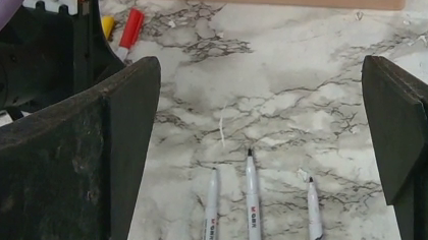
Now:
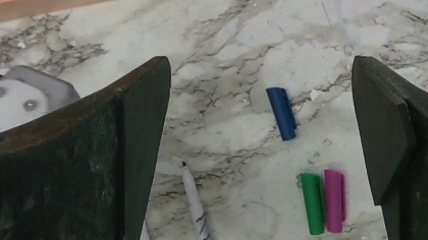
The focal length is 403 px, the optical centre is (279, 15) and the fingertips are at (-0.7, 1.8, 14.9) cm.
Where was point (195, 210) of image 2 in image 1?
[314, 228]
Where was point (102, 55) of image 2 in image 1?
[247, 53]
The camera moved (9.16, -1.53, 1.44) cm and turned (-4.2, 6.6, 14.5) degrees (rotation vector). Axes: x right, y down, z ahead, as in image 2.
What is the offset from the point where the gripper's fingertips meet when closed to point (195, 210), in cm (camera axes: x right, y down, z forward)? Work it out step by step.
In image 1: (314, 228)
Lens distortion: small
With the camera's turn undone = (314, 228) rotated by (4.2, -6.6, -14.5) degrees = (314, 181)
Parallax in x = 314 - 195 = 119 px
Pixels from centre = 314 - 279 = 35 px
Depth = (focal length * move right - pixels from centre * move ahead) / parallax = (403 * 9.16 - 35 * 1.44) / 119 = (3691.48 - 50.4) / 119 = 3641.08 / 119 = 30.6 cm
Right of the camera ~ -6.4 cm
Down from the camera ~ 15.0 cm
From the fingertips = (right, down, depth) - fingertips = (-6.4, 15.0, 30.6) - (-0.7, 1.8, 14.9) = (-5.7, 13.2, 15.7) cm
Is that point where the fingertips would close? no
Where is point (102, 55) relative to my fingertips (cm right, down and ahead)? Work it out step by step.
In image 1: (247, 53)
Lens distortion: small
With the camera's turn undone = (247, 53) rotated by (4.2, -6.6, -14.5) degrees = (207, 37)
Parallax in x = 207 - 102 = 105 px
Pixels from centre = 207 - 279 = -72 px
Depth = (focal length * move right - pixels from centre * move ahead) / parallax = (403 * 9.16 - (-72) * 1.44) / 105 = (3691.48 - (-103.68)) / 105 = 3795.16 / 105 = 36.1 cm
Right of the camera = (x - centre x) * depth / focal length = (102 - 279) * 36.1 / 403 = -15.9 cm
Down from the camera = (y - centre y) * depth / focal length = (55 - 15) * 36.1 / 403 = 3.6 cm
From the fingertips = (right, down, depth) - fingertips = (-15.9, 3.6, 36.1) - (-0.7, 1.8, 14.9) = (-15.2, 1.8, 21.2) cm
Is that point where the fingertips would close? no
